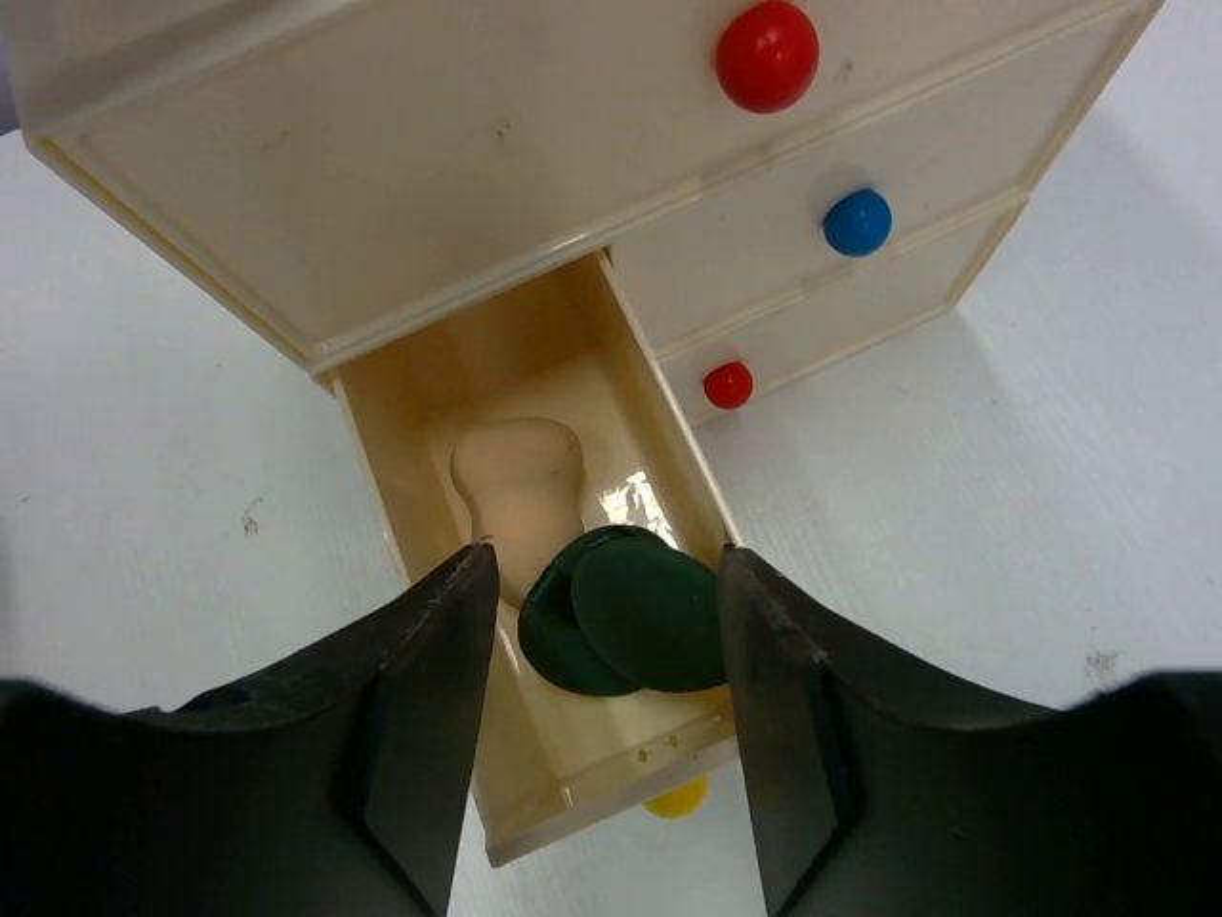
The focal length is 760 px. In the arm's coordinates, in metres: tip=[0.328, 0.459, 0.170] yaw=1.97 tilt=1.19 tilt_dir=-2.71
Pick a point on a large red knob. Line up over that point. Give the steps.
Large red knob: pixel (766, 54)
Going straight down, the gripper lands at: (621, 594)
Error right in the image ≈ 0.032 m
Error up in the image ≈ 0.084 m
Image right, in the arm's axes = (cos(yaw), sin(yaw)) = (cos(1.97), sin(1.97)) = (-0.389, 0.921)
Image up, in the arm's axes = (-sin(yaw), cos(yaw)) = (-0.921, -0.389)
Move = error right × image right + error up × image up = 0.032 × (-0.389, 0.921) + 0.084 × (-0.921, -0.389) = (-0.090, -0.003) m
Goal = tip + move = (0.328, 0.459) + (-0.090, -0.003) = (0.238, 0.456) m
Length of the move = √((-0.090)² + (-0.003)²) = 0.090 m
Lined up before the move (within 0.02 m)? 0.090 ≥ 0.02, so no
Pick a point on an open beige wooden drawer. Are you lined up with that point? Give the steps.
Open beige wooden drawer: pixel (407, 467)
Going straight down, the gripper lands at: (621, 594)
Error right in the image ≈ -0.057 m
Error up in the image ≈ 0.034 m
Image right, in the arm's axes = (cos(yaw), sin(yaw)) = (cos(1.97), sin(1.97)) = (-0.389, 0.921)
Image up, in the arm's axes = (-sin(yaw), cos(yaw)) = (-0.921, -0.389)
Move = error right × image right + error up × image up = -0.057 × (-0.389, 0.921) + 0.034 × (-0.921, -0.389) = (-0.009, -0.066) m
Goal = tip + move = (0.328, 0.459) + (-0.009, -0.066) = (0.319, 0.393) m
Length of the move = √((-0.009)² + (-0.066)²) = 0.067 m
Lined up (within 0.02 m)? 0.067 ≥ 0.02, so no
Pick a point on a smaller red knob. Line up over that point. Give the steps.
Smaller red knob: pixel (726, 384)
Going straight down, the gripper lands at: (621, 594)
Error right in the image ≈ 0.035 m
Error up in the image ≈ 0.090 m
Image right, in the arm's axes = (cos(yaw), sin(yaw)) = (cos(1.97), sin(1.97)) = (-0.389, 0.921)
Image up, in the arm's axes = (-sin(yaw), cos(yaw)) = (-0.921, -0.389)
Move = error right × image right + error up × image up = 0.035 × (-0.389, 0.921) + 0.090 × (-0.921, -0.389) = (-0.097, -0.003) m
Goal = tip + move = (0.328, 0.459) + (-0.097, -0.003) = (0.231, 0.456) m
Length of the move = √((-0.097)² + (-0.003)²) = 0.097 m
Lined up before the move (within 0.02 m)? 0.097 ≥ 0.02, so no
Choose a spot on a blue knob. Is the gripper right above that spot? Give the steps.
Blue knob: pixel (858, 222)
Going straight down, the gripper lands at: (621, 594)
Error right in the image ≈ 0.067 m
Error up in the image ≈ 0.103 m
Image right, in the arm's axes = (cos(yaw), sin(yaw)) = (cos(1.97), sin(1.97)) = (-0.389, 0.921)
Image up, in the arm's axes = (-sin(yaw), cos(yaw)) = (-0.921, -0.389)
Move = error right × image right + error up × image up = 0.067 × (-0.389, 0.921) + 0.103 × (-0.921, -0.389) = (-0.121, 0.022) m
Goal = tip + move = (0.328, 0.459) + (-0.121, 0.022) = (0.207, 0.481) m
Length of the move = √((-0.121)² + 0.022²) = 0.123 m
Lined up (within 0.02 m)? 0.123 ≥ 0.02, so no
